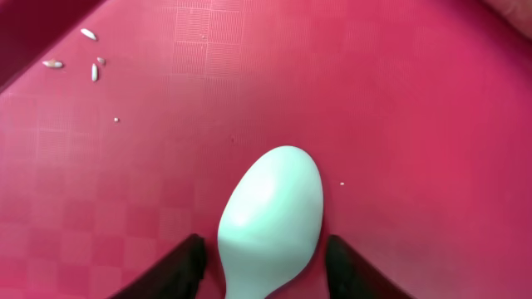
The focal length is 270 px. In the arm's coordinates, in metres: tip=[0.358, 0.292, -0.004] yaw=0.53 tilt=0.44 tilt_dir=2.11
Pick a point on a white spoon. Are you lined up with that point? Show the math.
White spoon: at (270, 220)
Spot straight below the gripper: (262, 247)
Offset right in the picture: about 0.002 m
Offset up in the picture: about 0.012 m
Picture right, in the arm's axes = (cos(yaw), sin(yaw)) = (cos(0.53), sin(0.53)) = (0.863, 0.506)
Picture up, in the arm's axes = (-sin(yaw), cos(yaw)) = (-0.506, 0.863)
Move = offset right * picture right + offset up * picture up = 0.002 * (0.863, 0.506) + 0.012 * (-0.506, 0.863) = (-0.004, 0.011) m
Goal = tip + move = (0.358, 0.292) + (-0.004, 0.011) = (0.354, 0.303) m
Distance to move = sqrt((-0.004)^2 + 0.011^2) = 0.012 m
Lined up (within 0.02 m)? 0.012 < 0.02, so yes
